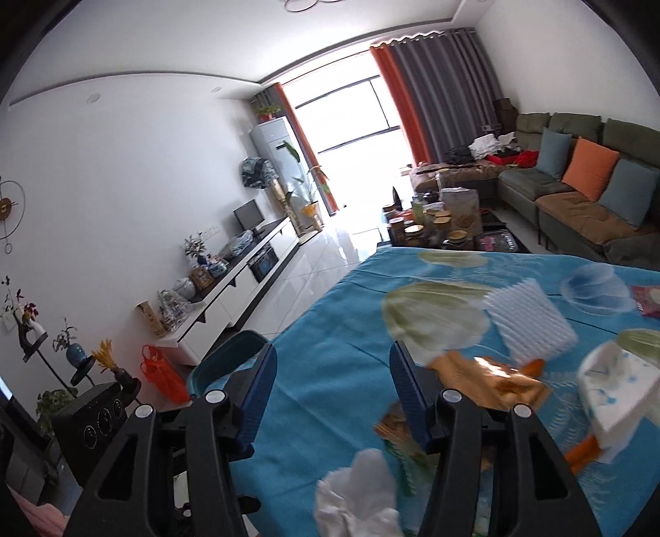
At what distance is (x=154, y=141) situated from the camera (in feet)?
5.403

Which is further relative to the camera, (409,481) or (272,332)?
(272,332)

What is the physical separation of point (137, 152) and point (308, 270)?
2028mm

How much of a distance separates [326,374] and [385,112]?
156.36 inches

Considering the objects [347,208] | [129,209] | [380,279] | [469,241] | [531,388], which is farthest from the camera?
[347,208]

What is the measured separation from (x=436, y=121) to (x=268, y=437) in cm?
379.4

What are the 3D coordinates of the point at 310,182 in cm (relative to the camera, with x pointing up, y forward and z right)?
(147.5, 339.3, -30.4)

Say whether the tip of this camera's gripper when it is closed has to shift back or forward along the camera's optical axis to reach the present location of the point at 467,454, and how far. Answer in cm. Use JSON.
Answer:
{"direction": "back", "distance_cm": 8.2}

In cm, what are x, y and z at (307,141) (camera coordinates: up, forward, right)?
(211.6, 328.6, -36.3)

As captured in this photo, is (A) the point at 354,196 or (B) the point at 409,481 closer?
(B) the point at 409,481

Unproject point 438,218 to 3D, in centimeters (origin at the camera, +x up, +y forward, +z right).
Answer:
(28.8, 99.1, 45.5)

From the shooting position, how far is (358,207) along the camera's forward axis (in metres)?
3.709

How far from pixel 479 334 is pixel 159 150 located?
2659 mm

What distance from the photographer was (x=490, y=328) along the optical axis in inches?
9.90

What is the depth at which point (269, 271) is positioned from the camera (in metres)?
2.430

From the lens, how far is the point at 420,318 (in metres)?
0.312

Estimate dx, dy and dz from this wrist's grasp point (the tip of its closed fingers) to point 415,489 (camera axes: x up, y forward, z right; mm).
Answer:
(-124, 15, 64)

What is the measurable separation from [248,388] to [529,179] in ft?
6.852

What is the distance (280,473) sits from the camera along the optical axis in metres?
0.195

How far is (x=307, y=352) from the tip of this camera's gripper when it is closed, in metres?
0.217

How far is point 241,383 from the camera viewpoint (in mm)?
88

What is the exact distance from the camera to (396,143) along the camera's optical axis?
3357 mm

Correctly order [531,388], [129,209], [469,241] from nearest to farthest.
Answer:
[531,388] → [469,241] → [129,209]

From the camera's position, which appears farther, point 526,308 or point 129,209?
point 129,209

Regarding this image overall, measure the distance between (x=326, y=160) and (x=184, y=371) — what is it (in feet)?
11.666

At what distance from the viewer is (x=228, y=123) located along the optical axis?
8.668 ft

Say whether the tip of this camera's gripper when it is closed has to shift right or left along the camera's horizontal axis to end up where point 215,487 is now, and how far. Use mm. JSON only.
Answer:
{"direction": "left", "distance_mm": 29}
